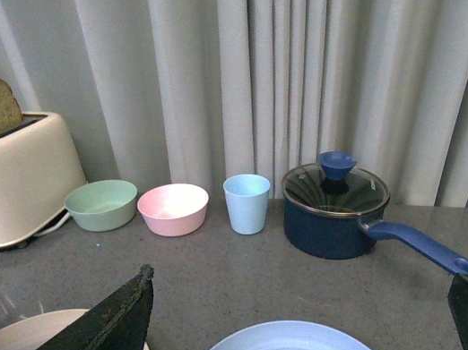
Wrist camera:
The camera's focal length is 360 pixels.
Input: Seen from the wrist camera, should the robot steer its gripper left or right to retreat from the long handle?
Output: Left
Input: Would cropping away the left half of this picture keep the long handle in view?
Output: Yes
